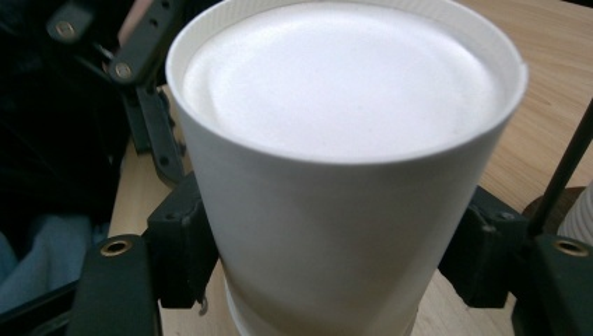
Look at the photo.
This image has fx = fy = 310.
**The cup seen at 336,203 — depth? Measure in cm. Answer in a sentence.**
The cup seen at 336,203 is at a depth of 4.3 cm.

**What's the camera depth reading for the surface at 118,202? Measure in cm. Answer in a sentence.**
The surface at 118,202 lies at roughly 29.2 cm from the camera.

**camera to the surface at 186,56 distance pls
Measure in cm. Answer in a sentence.**
The depth of the surface at 186,56 is 6.1 cm.

**The surface at 561,122 — depth? Measure in cm. Answer in a sentence.**
By my estimate, the surface at 561,122 is 25.5 cm from the camera.

**What's the depth to the surface at 417,52? Measure in cm. Answer in a sentence.**
By my estimate, the surface at 417,52 is 6.4 cm from the camera.

**What depth would a depth sensor at the camera report for the surface at 242,91? Measure in cm. Answer in a sentence.**
The depth of the surface at 242,91 is 5.8 cm.

**Guess how far the surface at 526,247 is from the lens. Measure in cm. Answer in a sentence.**
From the viewpoint of this photo, the surface at 526,247 is 6.8 cm away.

